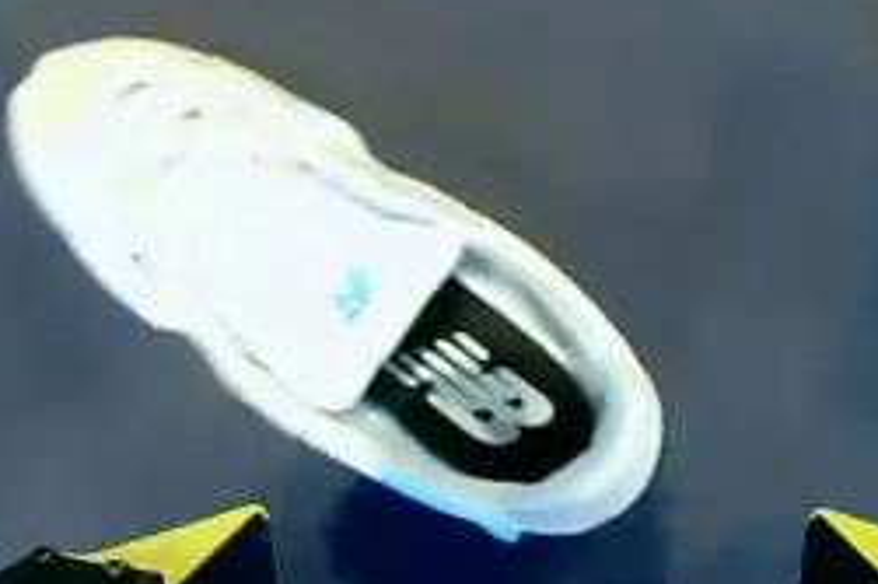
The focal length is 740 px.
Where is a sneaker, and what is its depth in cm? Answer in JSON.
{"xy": [292, 278], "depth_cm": 20.6}
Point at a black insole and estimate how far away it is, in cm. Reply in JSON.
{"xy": [463, 386], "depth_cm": 25.8}
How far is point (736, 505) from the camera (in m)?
0.310
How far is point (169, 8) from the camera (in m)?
0.311
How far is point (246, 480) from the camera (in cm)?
28.2
